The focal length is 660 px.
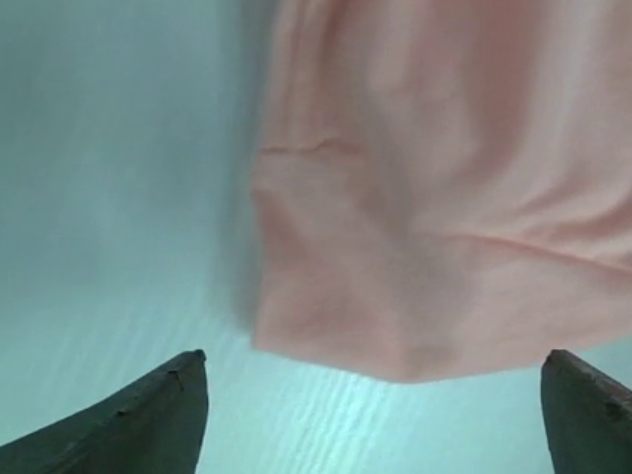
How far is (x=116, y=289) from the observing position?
173 mm

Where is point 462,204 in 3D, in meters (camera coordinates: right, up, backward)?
(0.036, 0.008, -0.159)

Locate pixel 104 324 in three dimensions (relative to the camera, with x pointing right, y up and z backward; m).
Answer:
(-0.055, -0.023, -0.174)

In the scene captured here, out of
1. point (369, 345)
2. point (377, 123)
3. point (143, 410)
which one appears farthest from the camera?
point (369, 345)

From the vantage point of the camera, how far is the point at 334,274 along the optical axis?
18.5 cm

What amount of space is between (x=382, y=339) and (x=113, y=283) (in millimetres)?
76

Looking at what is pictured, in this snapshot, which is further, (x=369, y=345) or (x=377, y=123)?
(x=369, y=345)

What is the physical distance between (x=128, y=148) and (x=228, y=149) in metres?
0.02

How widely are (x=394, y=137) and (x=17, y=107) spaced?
8.8 cm

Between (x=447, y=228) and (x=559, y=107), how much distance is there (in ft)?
0.14

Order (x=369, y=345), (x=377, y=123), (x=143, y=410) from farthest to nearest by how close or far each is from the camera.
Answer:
(x=369, y=345) → (x=377, y=123) → (x=143, y=410)

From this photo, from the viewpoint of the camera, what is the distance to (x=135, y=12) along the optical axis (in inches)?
6.40

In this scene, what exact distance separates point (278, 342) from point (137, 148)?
0.209 ft

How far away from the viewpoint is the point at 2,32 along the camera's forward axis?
0.517 ft

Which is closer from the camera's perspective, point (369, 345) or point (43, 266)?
point (43, 266)

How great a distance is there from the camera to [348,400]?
19.4 cm

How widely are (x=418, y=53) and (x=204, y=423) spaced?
9.9cm

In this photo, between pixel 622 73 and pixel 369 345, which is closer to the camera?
pixel 622 73

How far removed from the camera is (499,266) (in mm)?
169

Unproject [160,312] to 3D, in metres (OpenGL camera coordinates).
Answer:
(-0.041, -0.020, -0.177)

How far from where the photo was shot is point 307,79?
169 millimetres

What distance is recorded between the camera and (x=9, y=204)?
164mm

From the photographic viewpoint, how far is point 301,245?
182mm
